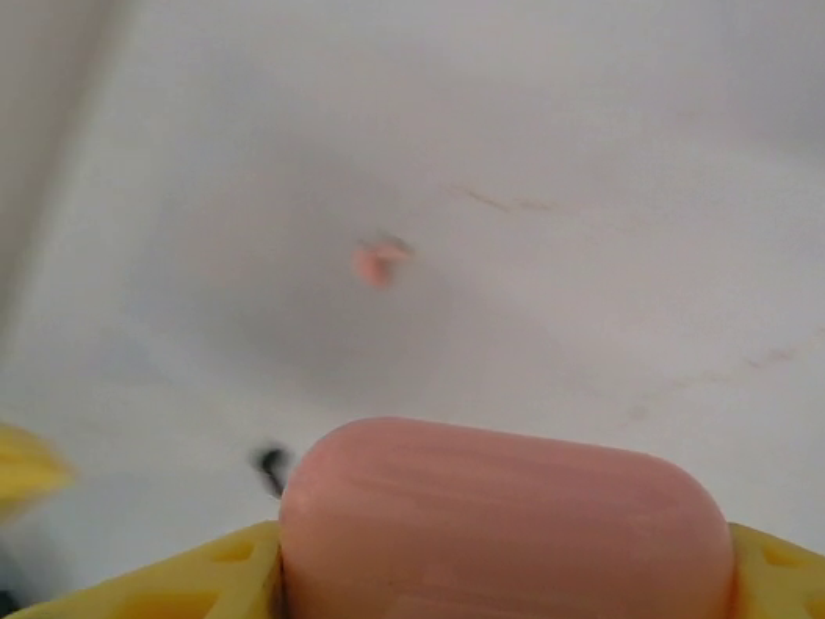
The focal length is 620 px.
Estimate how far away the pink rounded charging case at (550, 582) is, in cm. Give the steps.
Real size ~ 5.6 cm
Endpoints: (282, 549), (727, 605)
Apparent size = sqrt((727 - 282)**2 + (605 - 549)**2) = 449 px
Distance = focal length * real size / apparent size = 620 * 5.6 / 449 = 7.7 cm
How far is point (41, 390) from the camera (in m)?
0.510
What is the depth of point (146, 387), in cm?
44.3
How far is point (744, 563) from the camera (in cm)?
7.8
